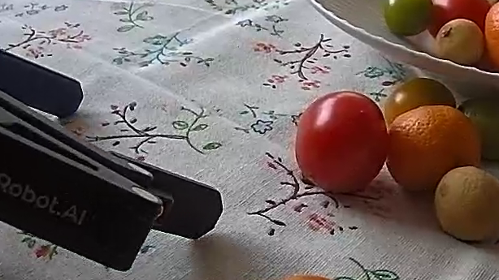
Q1. Suppose the fingers open to 80 mm. Is the red tomato located at (342, 143) too wide to slip between them? Return a boolean.
A1. false

Q2. Assuming the camera doesn't move, which way should the red tomato located at (342, 143) be pushed sideways so it sits in the horizontal centre of the image?
A2. left

